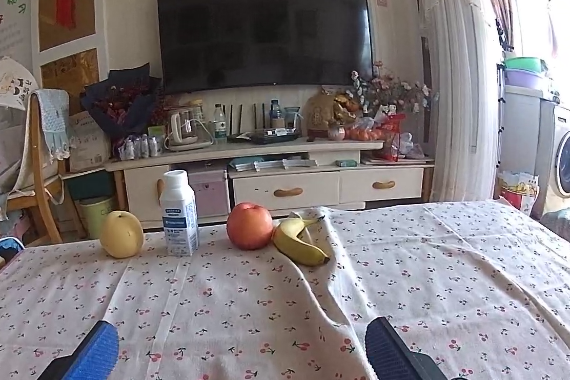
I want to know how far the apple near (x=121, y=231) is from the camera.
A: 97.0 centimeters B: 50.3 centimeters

B

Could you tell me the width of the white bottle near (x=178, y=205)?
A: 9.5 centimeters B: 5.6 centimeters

B

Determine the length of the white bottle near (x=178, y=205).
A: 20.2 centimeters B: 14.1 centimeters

B

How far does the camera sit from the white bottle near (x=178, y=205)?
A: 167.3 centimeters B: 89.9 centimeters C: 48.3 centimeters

C

